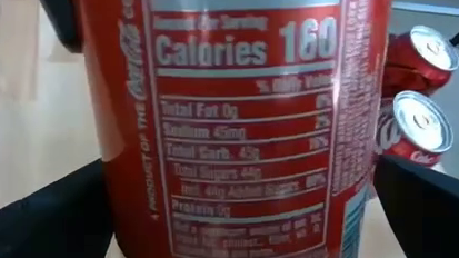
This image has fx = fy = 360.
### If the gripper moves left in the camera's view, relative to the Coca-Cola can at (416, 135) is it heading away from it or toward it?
Away from it.

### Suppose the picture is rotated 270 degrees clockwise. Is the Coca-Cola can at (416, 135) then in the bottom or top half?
Top.

